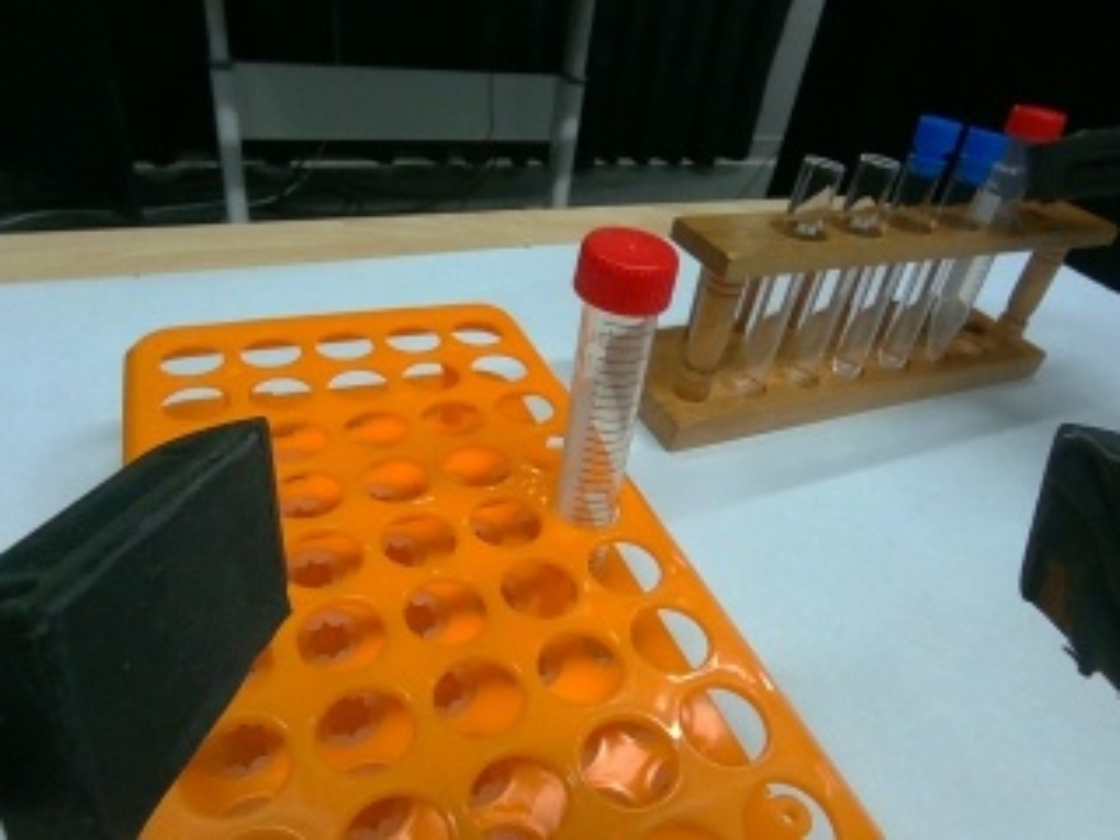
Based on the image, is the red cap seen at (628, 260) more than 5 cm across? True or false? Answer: false
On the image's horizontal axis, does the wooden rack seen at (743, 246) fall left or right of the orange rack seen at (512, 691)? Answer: right
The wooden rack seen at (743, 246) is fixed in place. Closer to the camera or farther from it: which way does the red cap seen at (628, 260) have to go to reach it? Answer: farther
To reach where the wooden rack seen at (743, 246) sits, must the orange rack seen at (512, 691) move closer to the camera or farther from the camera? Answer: farther
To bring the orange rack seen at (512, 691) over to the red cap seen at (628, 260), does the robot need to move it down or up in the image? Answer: up
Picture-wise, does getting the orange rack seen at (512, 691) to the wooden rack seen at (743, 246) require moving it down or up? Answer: up
